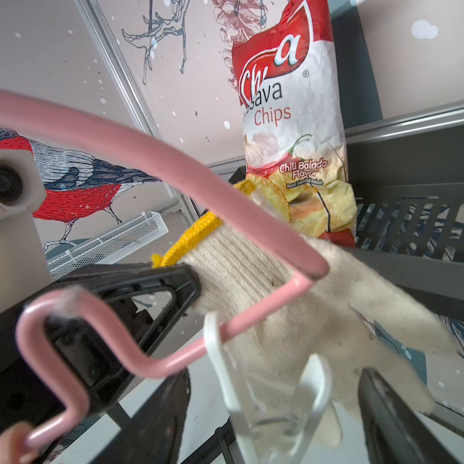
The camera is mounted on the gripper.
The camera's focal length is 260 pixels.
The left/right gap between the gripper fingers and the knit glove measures three centimetres to the left.
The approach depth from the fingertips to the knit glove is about five centimetres.
